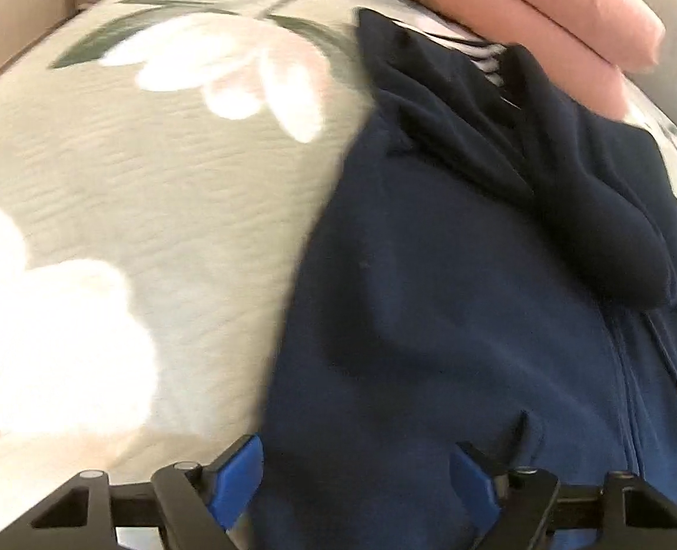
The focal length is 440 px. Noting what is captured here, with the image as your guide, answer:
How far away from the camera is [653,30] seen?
436 mm

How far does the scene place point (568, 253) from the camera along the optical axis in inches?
11.91

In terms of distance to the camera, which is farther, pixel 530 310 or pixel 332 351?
pixel 530 310

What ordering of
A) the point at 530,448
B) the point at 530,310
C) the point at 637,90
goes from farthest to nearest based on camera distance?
the point at 637,90 > the point at 530,310 > the point at 530,448

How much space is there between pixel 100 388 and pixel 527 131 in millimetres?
363

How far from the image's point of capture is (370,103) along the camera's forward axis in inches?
11.68

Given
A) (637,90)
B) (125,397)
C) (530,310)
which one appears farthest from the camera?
(637,90)

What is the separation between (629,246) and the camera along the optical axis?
273mm

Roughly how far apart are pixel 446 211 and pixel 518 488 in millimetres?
204

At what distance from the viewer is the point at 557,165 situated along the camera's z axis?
30.6 cm

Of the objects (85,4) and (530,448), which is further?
(85,4)

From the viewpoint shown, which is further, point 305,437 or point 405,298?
point 405,298

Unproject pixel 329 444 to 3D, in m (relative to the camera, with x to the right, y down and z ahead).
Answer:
(-0.004, 0.064, 0.159)

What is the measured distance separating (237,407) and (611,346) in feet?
0.872

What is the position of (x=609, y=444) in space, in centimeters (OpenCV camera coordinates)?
(16.7, 10.0, 21.8)

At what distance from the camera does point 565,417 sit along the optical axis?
0.702 ft

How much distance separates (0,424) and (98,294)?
66 millimetres

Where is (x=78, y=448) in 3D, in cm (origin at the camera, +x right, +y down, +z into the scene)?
(-9.4, 5.8, 12.7)

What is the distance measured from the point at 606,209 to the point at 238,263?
260 mm

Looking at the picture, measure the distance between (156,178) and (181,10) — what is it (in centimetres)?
18.9

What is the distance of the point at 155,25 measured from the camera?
0.876 ft

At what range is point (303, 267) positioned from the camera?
0.650ft

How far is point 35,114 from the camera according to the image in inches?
7.55
